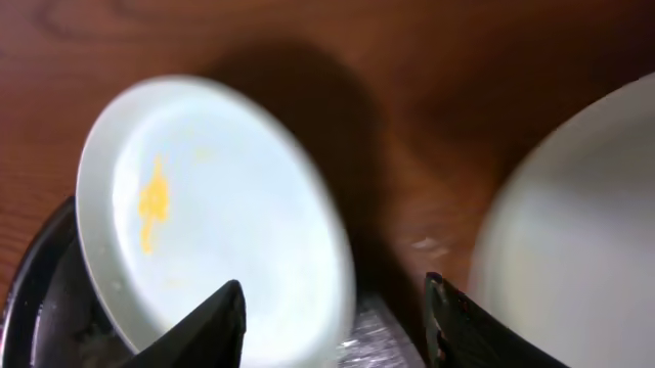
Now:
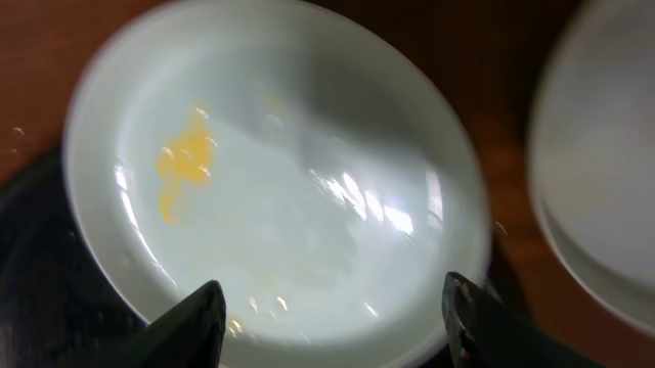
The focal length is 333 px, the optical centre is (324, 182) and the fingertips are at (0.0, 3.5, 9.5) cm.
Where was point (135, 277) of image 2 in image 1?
[125, 302]
